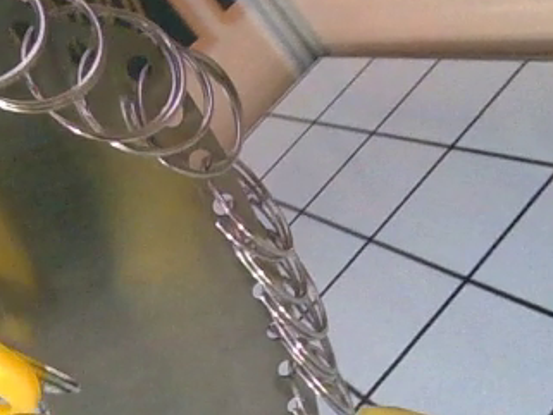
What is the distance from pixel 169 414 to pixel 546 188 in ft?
1.320

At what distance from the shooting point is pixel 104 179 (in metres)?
0.102

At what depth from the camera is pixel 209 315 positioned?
112 millimetres

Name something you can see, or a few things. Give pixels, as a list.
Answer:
- ring-edged metal plate (104, 291)

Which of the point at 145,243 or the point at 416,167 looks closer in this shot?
the point at 145,243

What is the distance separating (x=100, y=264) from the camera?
4.12 inches

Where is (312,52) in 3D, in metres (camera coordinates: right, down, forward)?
(0.044, -0.196, 0.867)

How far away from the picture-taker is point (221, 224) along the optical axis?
109 mm

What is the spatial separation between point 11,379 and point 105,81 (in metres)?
0.047

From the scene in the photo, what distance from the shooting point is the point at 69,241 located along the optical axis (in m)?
0.103

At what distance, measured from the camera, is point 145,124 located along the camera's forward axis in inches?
4.02

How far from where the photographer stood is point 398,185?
0.564 m

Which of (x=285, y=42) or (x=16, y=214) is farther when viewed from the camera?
(x=285, y=42)

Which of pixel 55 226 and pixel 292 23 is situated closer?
pixel 55 226

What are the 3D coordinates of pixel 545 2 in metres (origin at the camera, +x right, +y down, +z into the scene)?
(0.207, -0.160, 0.554)

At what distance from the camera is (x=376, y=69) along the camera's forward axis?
0.723 meters

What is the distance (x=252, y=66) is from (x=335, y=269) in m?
0.402

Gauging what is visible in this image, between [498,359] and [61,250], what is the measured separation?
0.342 m
